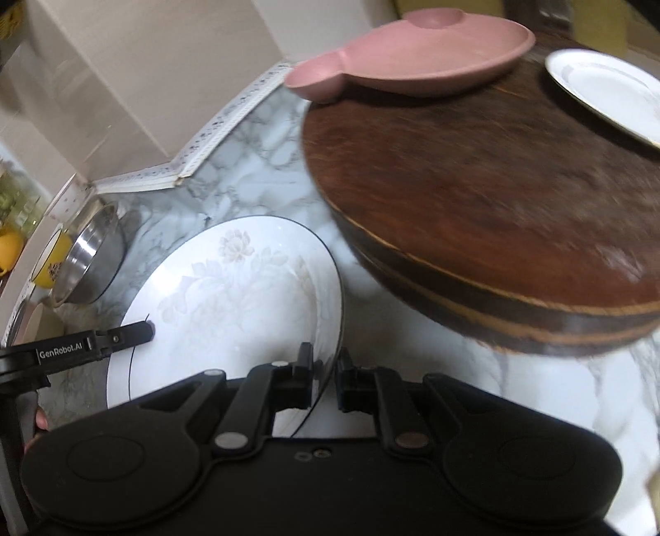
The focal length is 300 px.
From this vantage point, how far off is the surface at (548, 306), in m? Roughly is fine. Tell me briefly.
The surface at (548, 306) appears at a camera distance of 0.09 m.
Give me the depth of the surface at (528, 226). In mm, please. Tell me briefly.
Measured from the camera, the surface at (528, 226) is 111 mm away.
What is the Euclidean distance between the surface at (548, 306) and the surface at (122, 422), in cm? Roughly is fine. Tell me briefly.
The distance from the surface at (548, 306) to the surface at (122, 422) is 14 cm.
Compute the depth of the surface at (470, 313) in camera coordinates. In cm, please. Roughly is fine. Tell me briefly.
The distance from the camera to the surface at (470, 313) is 13 cm.
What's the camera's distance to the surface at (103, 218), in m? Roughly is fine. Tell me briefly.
In this image, the depth of the surface at (103, 218) is roughly 0.40 m.
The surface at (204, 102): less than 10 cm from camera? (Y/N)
N.
